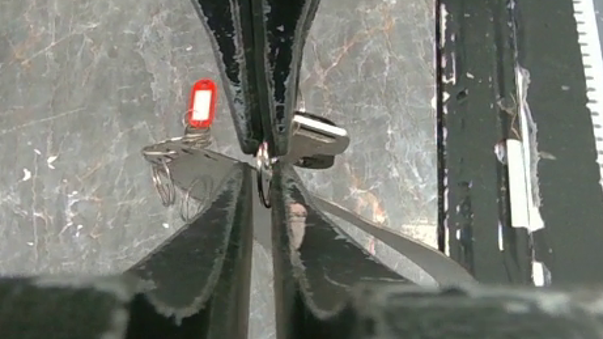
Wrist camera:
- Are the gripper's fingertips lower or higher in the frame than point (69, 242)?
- higher
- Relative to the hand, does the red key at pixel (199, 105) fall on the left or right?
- left
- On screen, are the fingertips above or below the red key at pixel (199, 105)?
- below
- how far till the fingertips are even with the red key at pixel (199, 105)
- 23.6 cm
